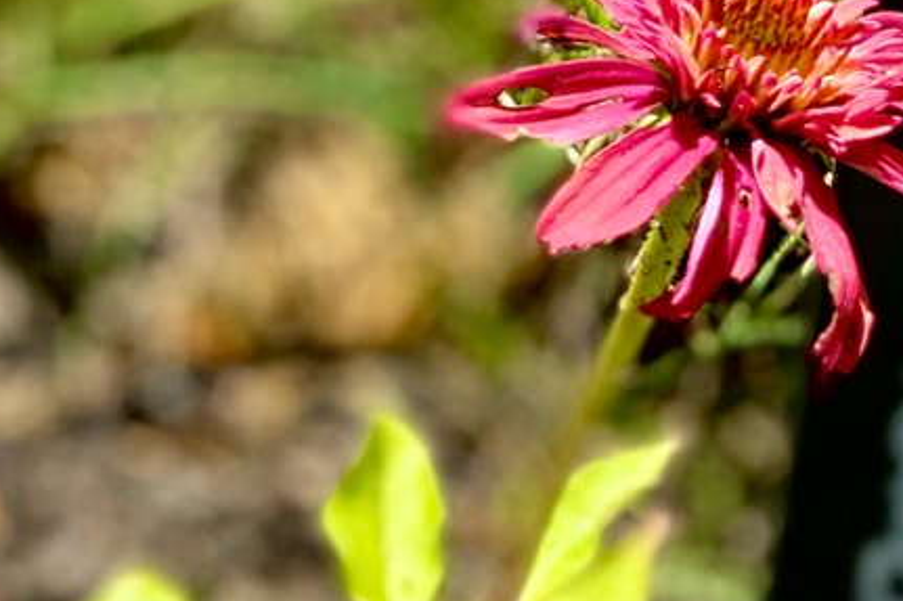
Input: Which one is more distant from the lens: the drooping petal at (822, 246) or the green plant stem at (564, 455)?
Output: green plant stem
